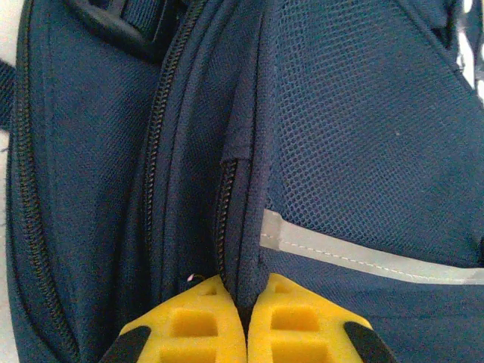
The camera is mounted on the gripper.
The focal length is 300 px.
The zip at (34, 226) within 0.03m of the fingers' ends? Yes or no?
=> no
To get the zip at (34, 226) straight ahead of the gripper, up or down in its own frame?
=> up
